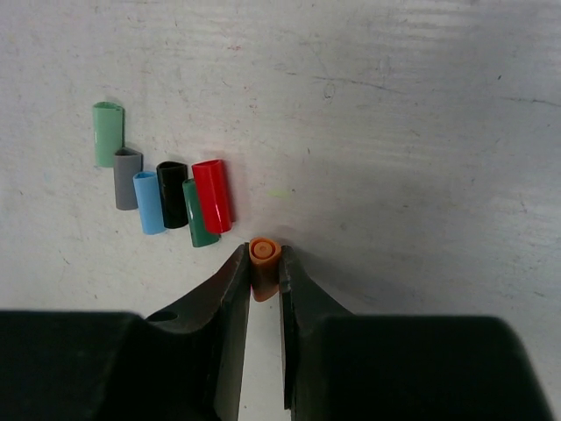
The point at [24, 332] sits 0.033 meters from the camera.
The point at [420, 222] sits 0.118 meters from the camera.
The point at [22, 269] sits 0.287 meters from the camera.
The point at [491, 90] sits 0.096 meters from the camera.
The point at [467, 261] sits 0.116 meters from the camera.
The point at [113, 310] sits 0.239 meters from the camera.
